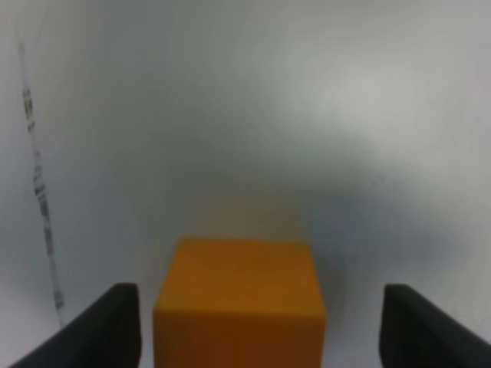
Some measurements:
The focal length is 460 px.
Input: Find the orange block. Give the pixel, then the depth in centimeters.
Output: <239, 303>, 10.2 cm
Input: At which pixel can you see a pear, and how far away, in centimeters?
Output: No pear in view, so I can't say.
